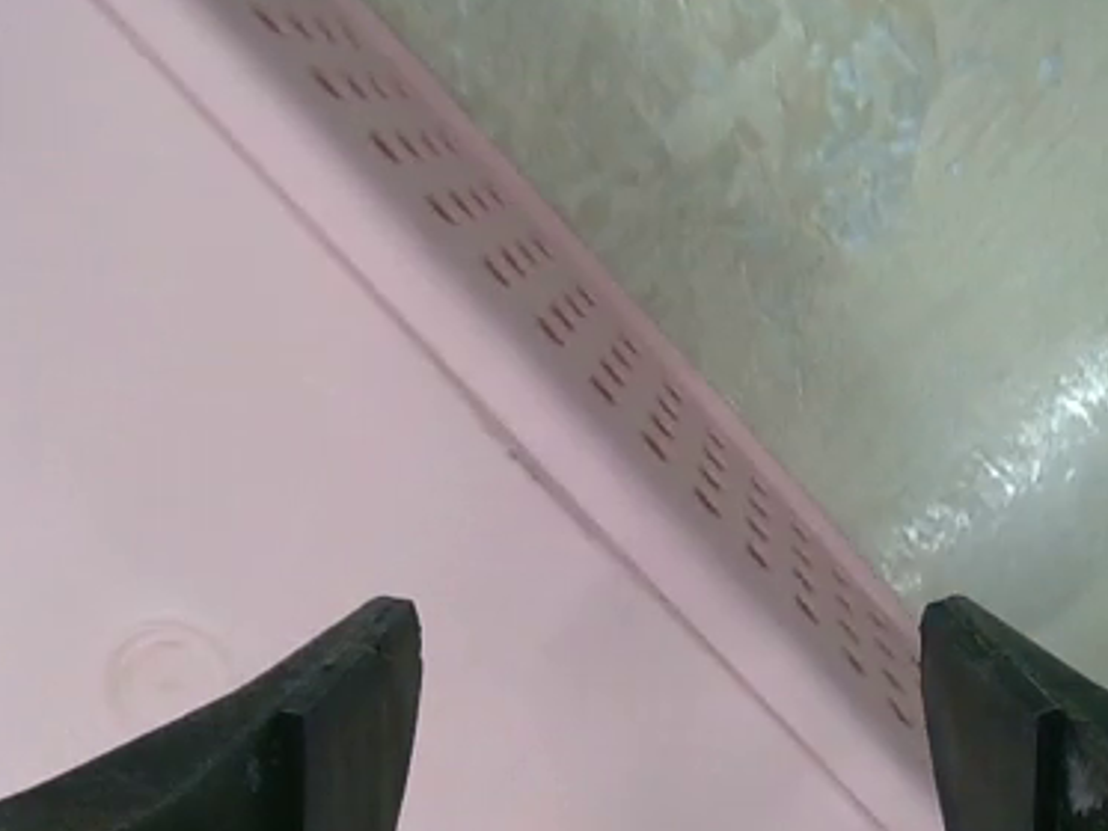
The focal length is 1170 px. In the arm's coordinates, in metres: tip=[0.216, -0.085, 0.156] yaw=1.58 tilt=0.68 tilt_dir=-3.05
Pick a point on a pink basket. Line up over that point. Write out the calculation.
Pink basket: pixel (147, 333)
Going straight down, the gripper lands at: (698, 501)
Error right in the picture ≈ -0.097 m
Error up in the picture ≈ 0.033 m
Picture right, in the arm's axes = (cos(yaw), sin(yaw)) = (cos(1.58), sin(1.58)) = (-0.009, 1.000)
Picture up, in the arm's axes = (-sin(yaw), cos(yaw)) = (-1.000, -0.009)
Move = error right × picture right + error up × picture up = -0.097 × (-0.009, 1.000) + 0.033 × (-1.000, -0.009) = (-0.032, -0.097) m
Goal = tip + move = (0.216, -0.085) + (-0.032, -0.097) = (0.184, -0.182) m
Length of the move = √((-0.032)² + (-0.097)²) = 0.102 m
Lined up before the move (within 0.02 m)? 0.102 ≥ 0.02, so no
